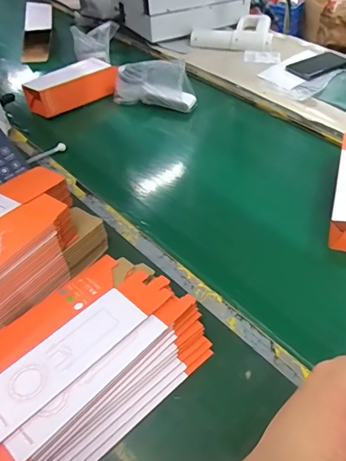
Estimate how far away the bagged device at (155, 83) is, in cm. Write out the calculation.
Endpoints: (115, 87), (197, 99)
Actual size ~ 16.9 cm
Size in the image = sqrt((197 - 115)**2 + (99 - 87)**2) = 83 px
Focal length ~ 410 px
Depth = focal length * actual size / size in the image = 410 * 16.9 / 83 = 83.5 cm
